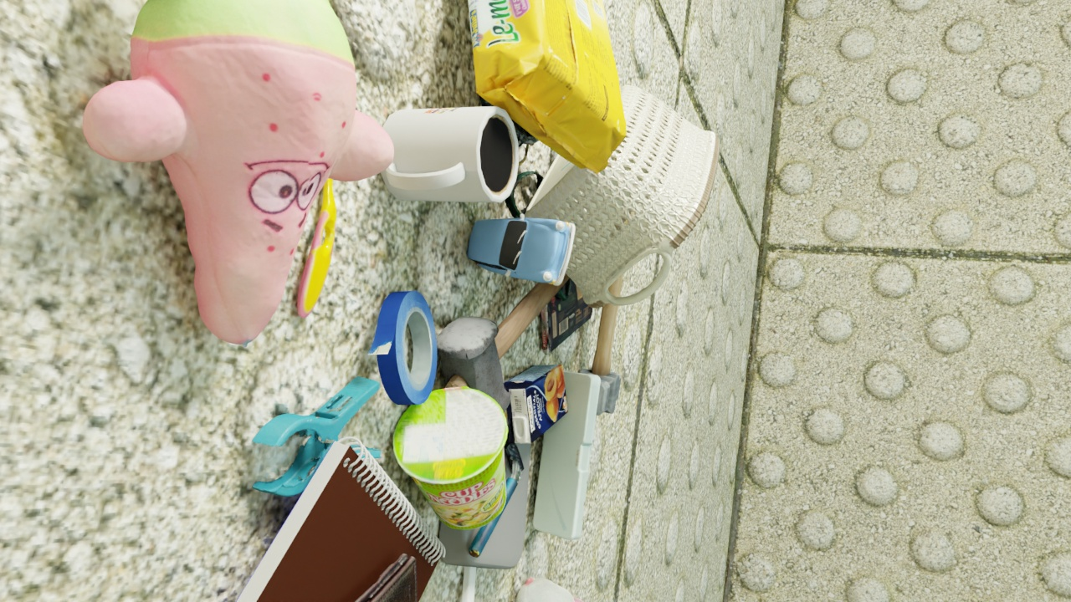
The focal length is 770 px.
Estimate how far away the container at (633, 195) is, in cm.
83.7
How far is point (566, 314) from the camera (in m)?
0.98
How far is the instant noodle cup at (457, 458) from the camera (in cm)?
68.5
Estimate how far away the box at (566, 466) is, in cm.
95.6
